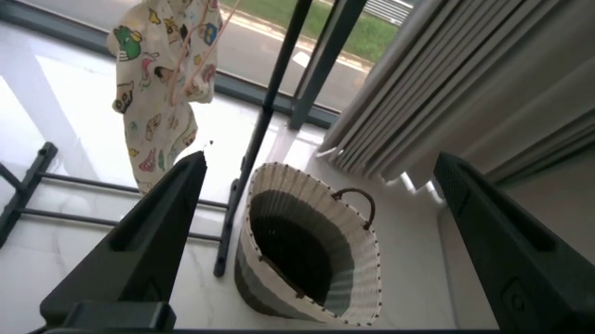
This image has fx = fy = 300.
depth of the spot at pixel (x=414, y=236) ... 145.6 cm.
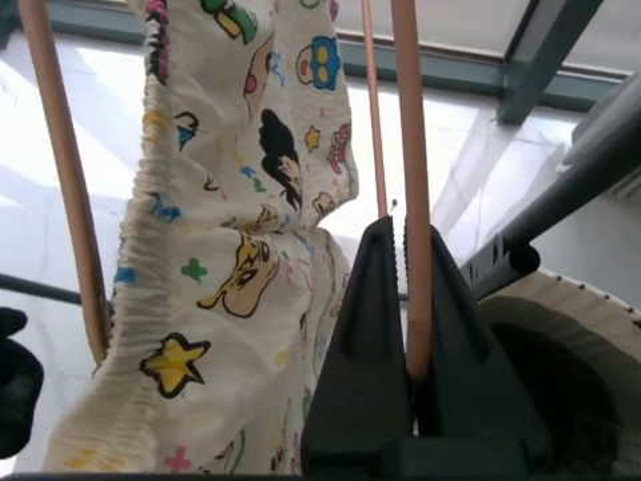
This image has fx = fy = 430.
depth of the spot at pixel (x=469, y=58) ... 106.9 cm.
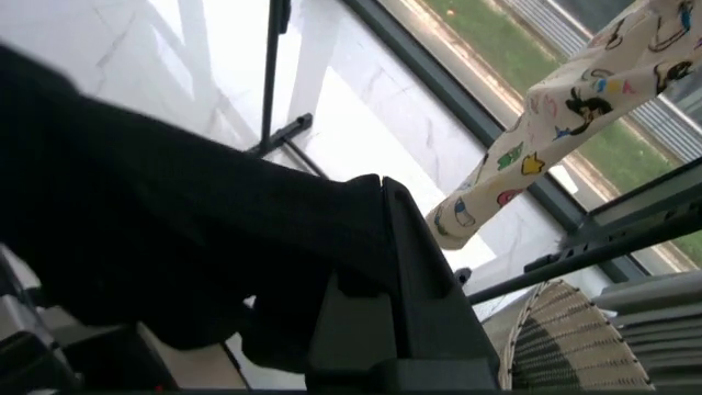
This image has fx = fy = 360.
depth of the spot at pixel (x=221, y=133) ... 101.7 cm.
